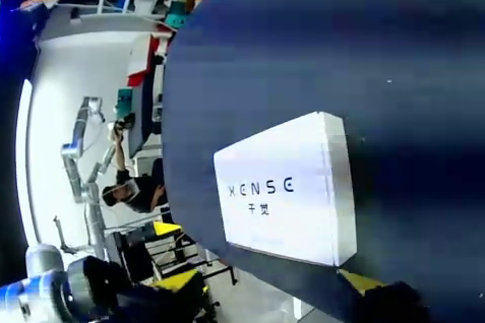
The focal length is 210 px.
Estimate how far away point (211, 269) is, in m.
2.382
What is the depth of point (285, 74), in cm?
24.8
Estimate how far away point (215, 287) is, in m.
2.594
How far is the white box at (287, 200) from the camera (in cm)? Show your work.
True size ~ 14.9 cm
Edge pixels: (276, 126), (296, 259)
Apparent size = sqrt((296 - 276)**2 + (259 - 126)**2) = 134 px
Depth = focal length * true size / apparent size = 210 * 14.9 / 134 = 23.4 cm
